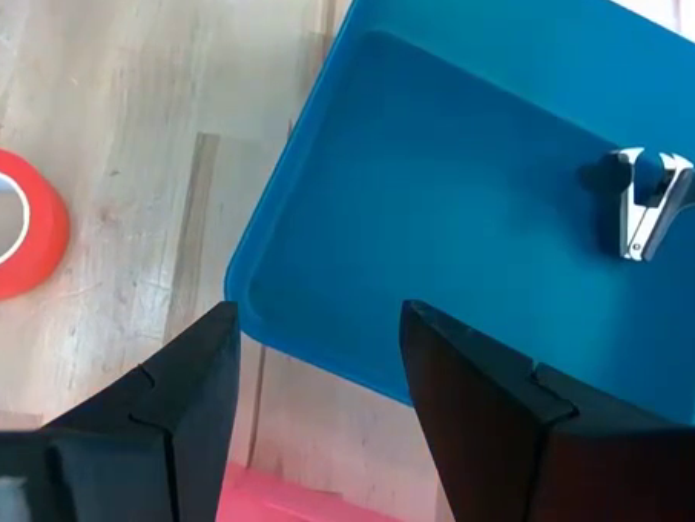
Tool tip moves 0.3 metres along its heading. Still short of the teal bin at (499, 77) afterwards? (yes/no)
no
Gripper pointing at the teal bin with under 0.05 metres of offset from its axis? (yes/no)
no
